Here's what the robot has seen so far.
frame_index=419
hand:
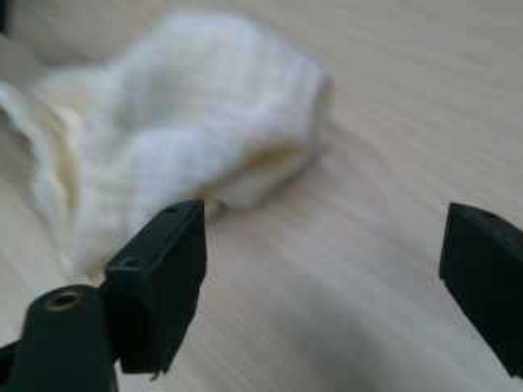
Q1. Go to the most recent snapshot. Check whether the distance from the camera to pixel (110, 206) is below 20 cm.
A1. yep

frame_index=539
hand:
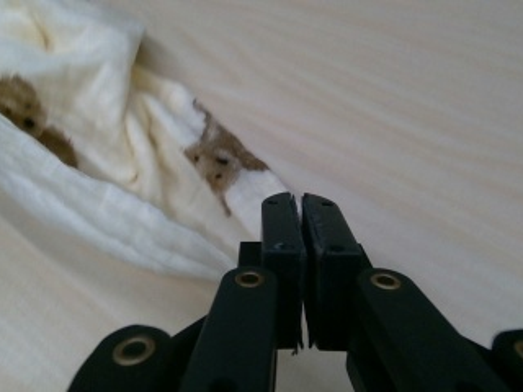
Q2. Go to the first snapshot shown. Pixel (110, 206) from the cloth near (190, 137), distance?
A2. approx. 4.3 cm

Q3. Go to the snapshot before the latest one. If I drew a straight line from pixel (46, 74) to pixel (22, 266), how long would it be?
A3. approx. 13.6 cm

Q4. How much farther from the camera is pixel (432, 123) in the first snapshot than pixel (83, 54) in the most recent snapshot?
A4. 3.0 cm

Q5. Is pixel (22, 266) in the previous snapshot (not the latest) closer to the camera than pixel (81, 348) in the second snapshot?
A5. nope

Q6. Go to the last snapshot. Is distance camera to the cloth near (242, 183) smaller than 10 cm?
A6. nope

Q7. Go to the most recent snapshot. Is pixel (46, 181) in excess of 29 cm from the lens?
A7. nope

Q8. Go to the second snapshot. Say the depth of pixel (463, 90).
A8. approx. 19.5 cm

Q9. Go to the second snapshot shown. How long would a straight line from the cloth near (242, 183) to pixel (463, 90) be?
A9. approx. 13.6 cm

